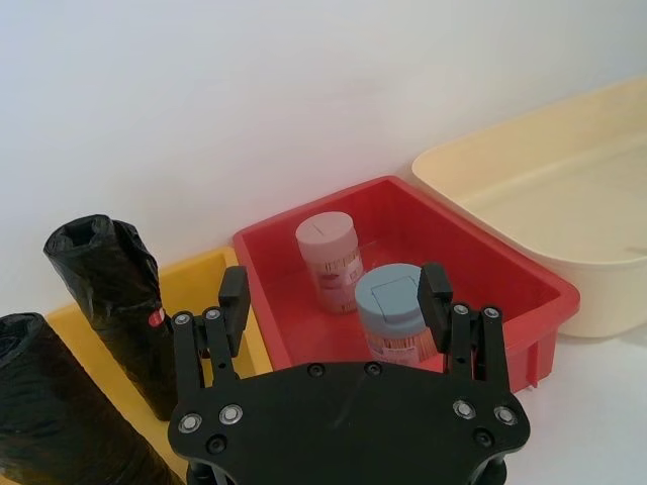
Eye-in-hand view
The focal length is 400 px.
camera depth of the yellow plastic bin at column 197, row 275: 0.375 meters
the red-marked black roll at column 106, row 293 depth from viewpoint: 0.243 meters
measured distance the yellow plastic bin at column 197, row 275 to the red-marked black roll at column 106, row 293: 0.133 meters
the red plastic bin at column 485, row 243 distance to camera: 0.291 meters
